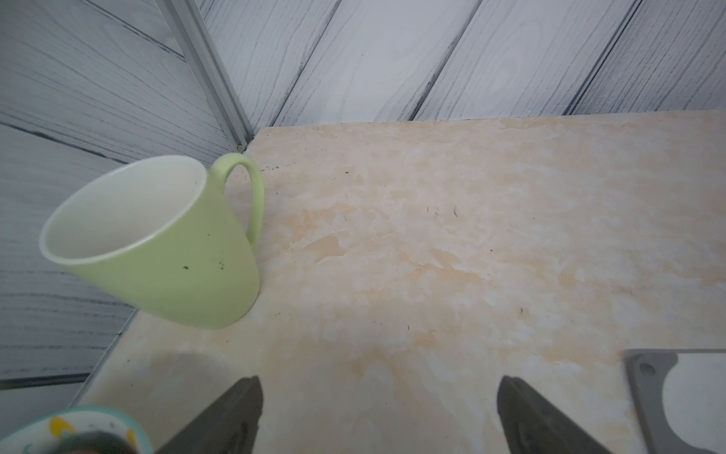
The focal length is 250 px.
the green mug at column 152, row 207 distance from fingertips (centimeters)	16.5
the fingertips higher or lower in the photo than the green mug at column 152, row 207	lower
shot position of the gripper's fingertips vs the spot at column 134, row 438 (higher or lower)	higher
